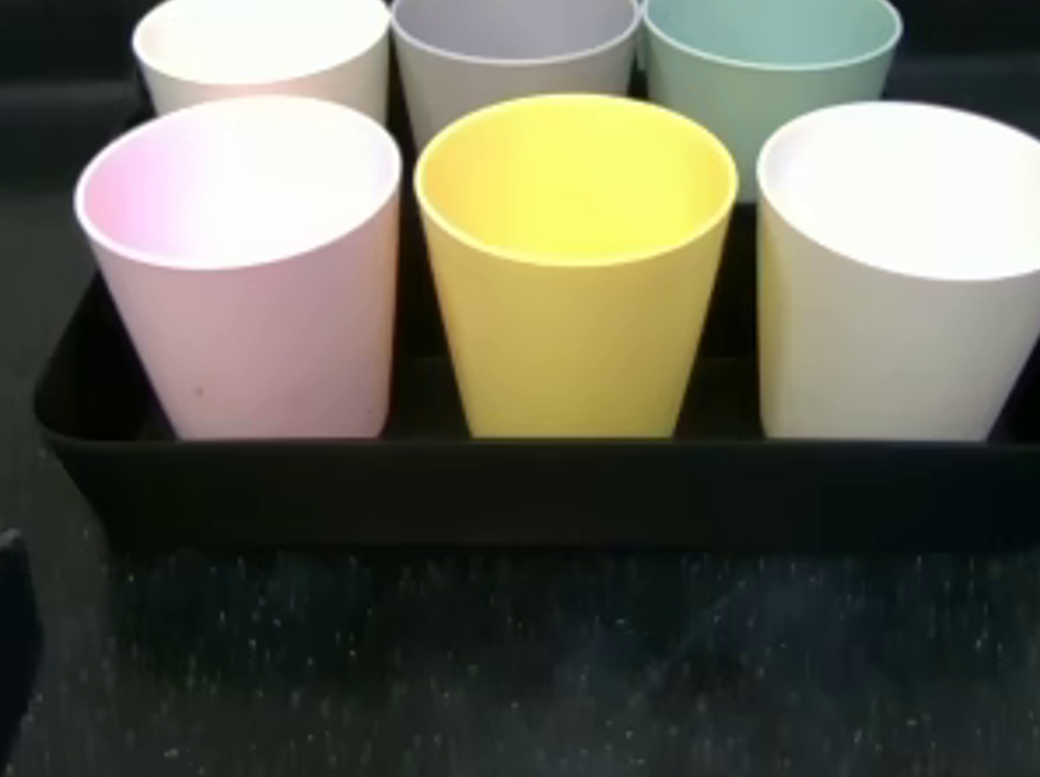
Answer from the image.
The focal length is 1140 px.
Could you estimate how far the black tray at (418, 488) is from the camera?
It's 10.8 inches away.
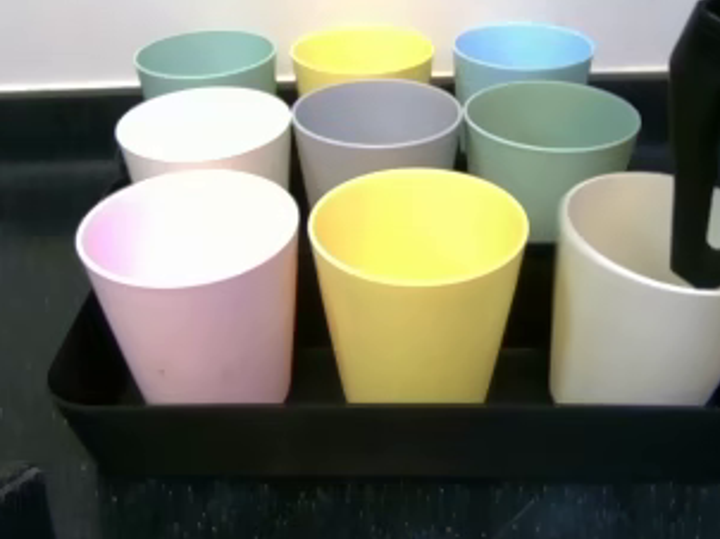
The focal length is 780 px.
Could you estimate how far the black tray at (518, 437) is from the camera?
It's 10.8 inches away.
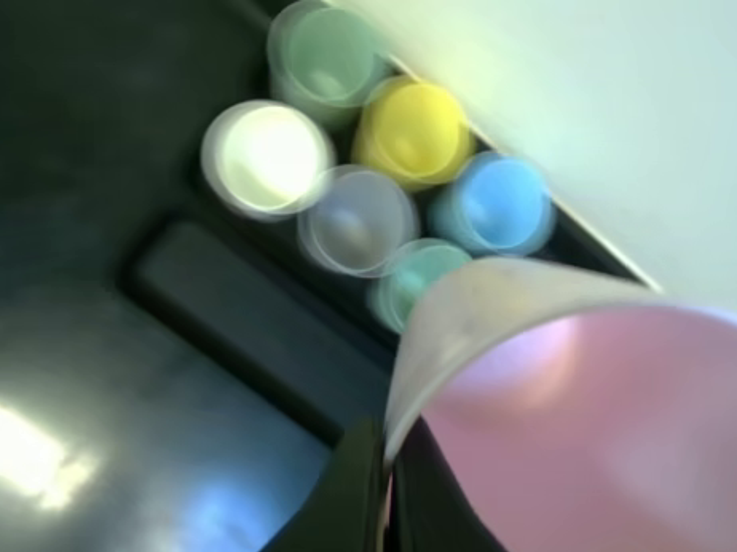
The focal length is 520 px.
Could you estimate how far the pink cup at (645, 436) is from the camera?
It's 5.1 inches away.
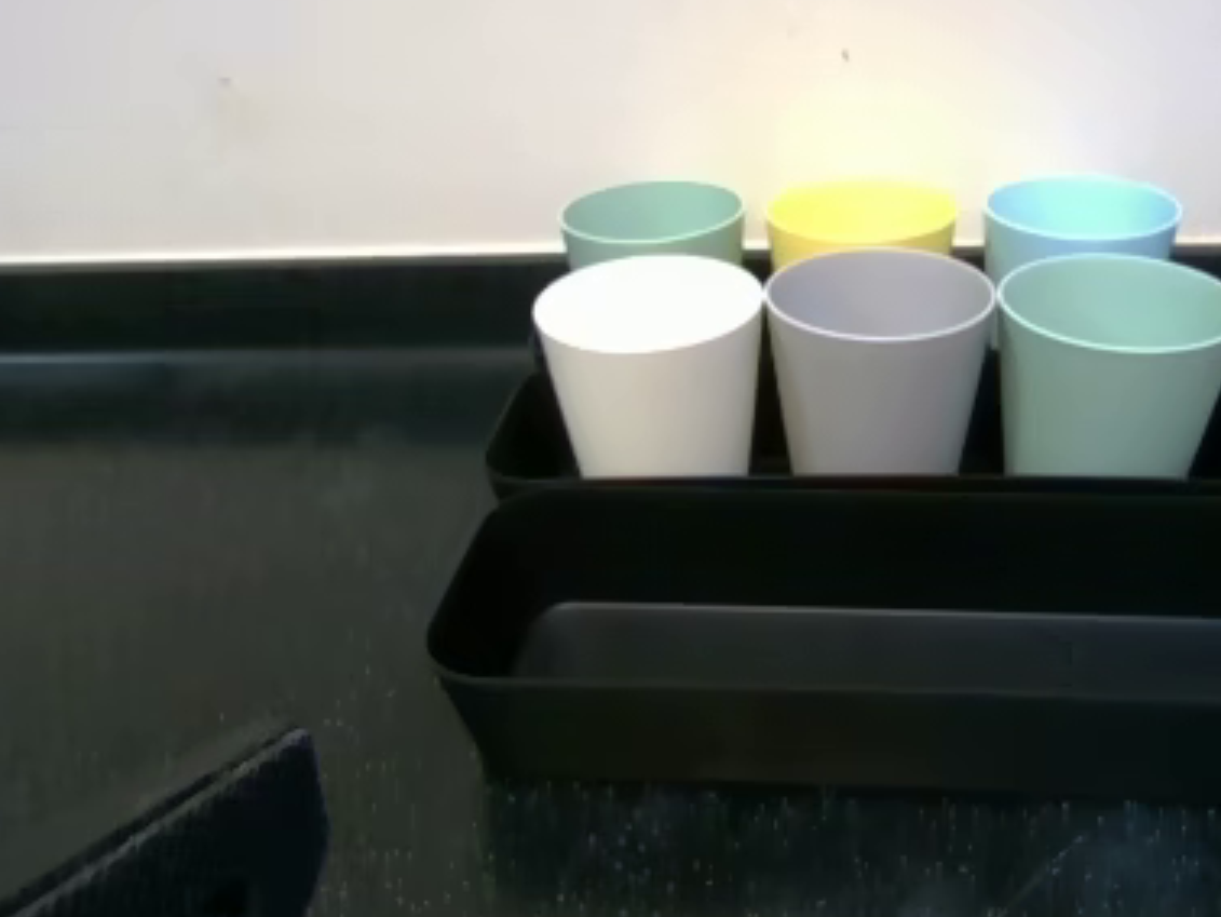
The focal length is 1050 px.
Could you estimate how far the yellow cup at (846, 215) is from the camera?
It's 16.4 inches away.
